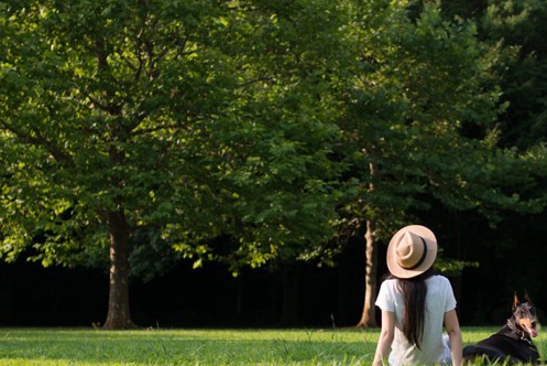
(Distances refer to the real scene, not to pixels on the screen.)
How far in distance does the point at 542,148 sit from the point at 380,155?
18.6ft

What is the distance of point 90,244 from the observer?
23.2 metres

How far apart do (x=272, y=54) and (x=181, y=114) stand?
3136 mm

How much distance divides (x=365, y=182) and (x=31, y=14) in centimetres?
1133

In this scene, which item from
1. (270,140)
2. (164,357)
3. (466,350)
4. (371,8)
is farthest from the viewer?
(371,8)

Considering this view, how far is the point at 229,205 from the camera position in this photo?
2075 centimetres

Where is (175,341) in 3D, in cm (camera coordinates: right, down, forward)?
(-158, 255, 1429)

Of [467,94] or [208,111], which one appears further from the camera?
[467,94]

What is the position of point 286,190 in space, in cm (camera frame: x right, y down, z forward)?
(30, 16, 2013)

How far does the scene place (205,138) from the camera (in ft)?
67.6

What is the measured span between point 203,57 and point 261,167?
289 cm

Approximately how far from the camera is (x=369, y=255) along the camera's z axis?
26712 millimetres

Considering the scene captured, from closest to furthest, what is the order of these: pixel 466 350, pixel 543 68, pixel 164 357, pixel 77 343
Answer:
pixel 466 350 < pixel 164 357 < pixel 77 343 < pixel 543 68

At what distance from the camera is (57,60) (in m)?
18.3

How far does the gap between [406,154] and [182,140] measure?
7.47 meters

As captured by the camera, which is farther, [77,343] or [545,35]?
[545,35]

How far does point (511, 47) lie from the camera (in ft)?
99.3

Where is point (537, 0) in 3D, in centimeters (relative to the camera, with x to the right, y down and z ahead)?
(956, -659, 3138)

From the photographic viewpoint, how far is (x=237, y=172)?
19158 mm

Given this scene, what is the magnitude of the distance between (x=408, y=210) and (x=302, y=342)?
18253mm

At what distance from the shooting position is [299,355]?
30.9 feet

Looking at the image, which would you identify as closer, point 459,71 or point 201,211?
point 201,211

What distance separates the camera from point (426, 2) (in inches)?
1229
